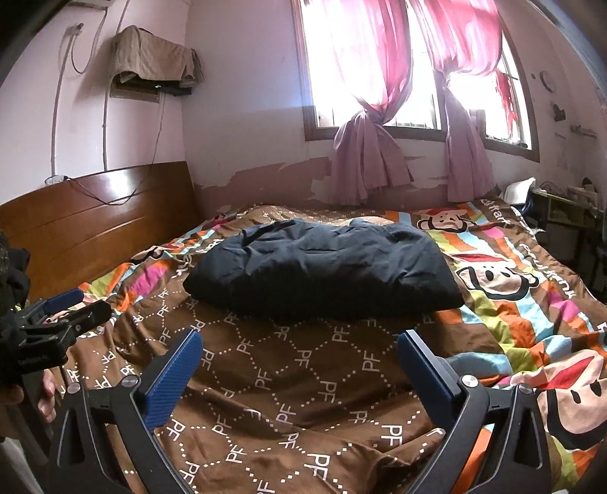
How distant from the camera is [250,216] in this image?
1140 millimetres

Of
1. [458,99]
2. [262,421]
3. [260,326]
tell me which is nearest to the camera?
[262,421]

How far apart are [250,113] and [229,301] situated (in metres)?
1.370

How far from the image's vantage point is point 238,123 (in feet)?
4.300

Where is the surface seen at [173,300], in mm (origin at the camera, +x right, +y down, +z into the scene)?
(-284, 80, 468)

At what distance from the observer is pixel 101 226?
2.561ft

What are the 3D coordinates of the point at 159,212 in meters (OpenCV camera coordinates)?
(-0.824, -0.301, 1.168)

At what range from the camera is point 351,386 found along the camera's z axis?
0.291 m

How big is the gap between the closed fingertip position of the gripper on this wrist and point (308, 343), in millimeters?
254

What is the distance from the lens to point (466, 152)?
1.004 meters

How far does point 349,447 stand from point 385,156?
1339 mm

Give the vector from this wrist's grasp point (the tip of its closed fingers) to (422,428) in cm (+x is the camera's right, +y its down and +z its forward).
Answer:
(14.4, 15.8, 6.7)

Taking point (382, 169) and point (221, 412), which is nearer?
point (221, 412)

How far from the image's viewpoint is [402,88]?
3.165 ft

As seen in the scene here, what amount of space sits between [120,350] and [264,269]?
355 mm

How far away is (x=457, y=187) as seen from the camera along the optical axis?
1105 mm

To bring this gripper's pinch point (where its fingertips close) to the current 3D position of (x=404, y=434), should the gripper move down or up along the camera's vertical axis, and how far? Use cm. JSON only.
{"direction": "down", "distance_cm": 16.1}

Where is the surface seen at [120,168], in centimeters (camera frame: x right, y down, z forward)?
(-93.9, -50.2, 87.6)

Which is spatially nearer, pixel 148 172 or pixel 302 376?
pixel 302 376

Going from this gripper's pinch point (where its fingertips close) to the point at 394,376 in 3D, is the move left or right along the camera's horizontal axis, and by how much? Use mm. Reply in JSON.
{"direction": "right", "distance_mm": 133}

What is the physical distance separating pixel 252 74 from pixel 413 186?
1284mm

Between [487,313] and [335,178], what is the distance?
1.077 meters

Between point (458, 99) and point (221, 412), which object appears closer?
point (221, 412)

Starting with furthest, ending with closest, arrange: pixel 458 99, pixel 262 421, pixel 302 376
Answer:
pixel 458 99
pixel 302 376
pixel 262 421

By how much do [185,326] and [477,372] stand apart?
0.508m

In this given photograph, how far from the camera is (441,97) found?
3.178ft

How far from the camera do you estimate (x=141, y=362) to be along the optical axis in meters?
0.342
